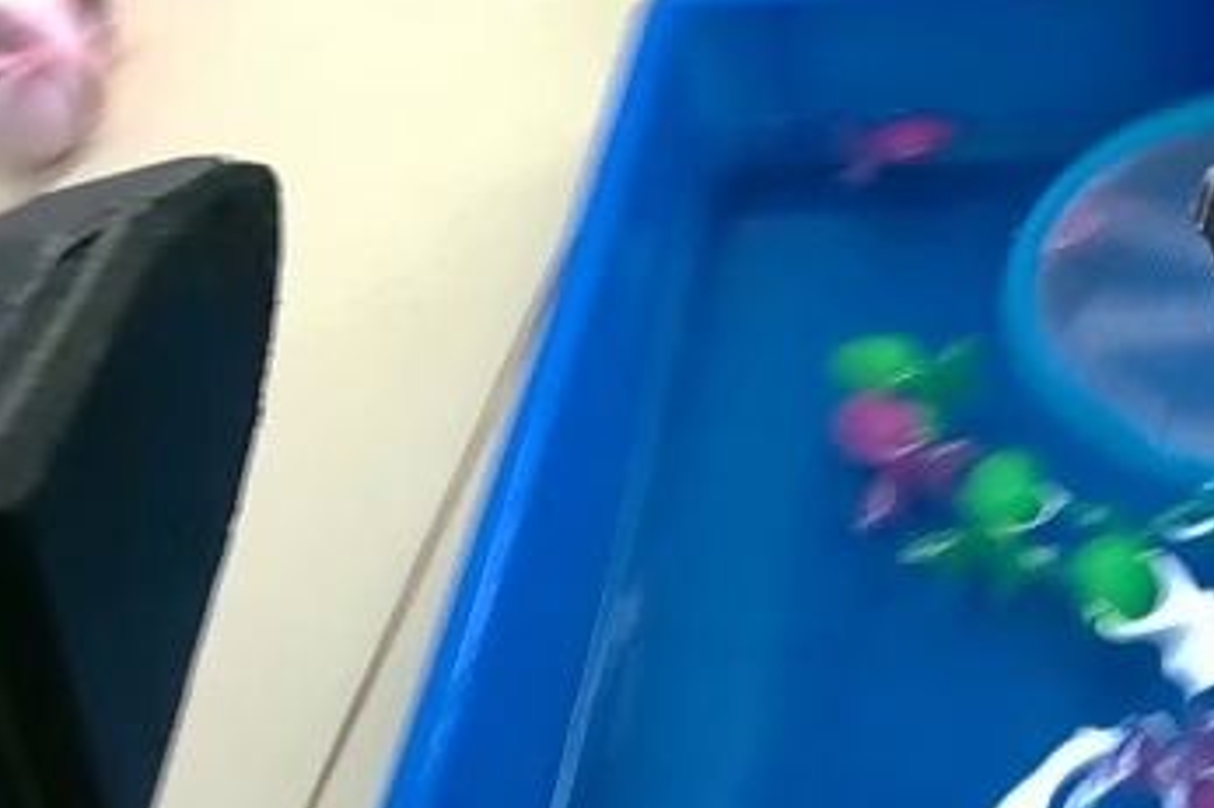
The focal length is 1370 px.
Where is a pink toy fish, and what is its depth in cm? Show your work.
Location: (886, 431)
Edge pixels: (892, 398), (921, 499)
Size in the image = sqrt((921 - 892)^2 + (499 - 398)^2) = 105 px
Real size: about 2.5 cm
Distance = focal length * real size / size in the image = 1370 * 2.5 / 105 = 32.6 cm
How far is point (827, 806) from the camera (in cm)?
27.5
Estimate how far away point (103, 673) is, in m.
0.065
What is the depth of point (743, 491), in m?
0.332
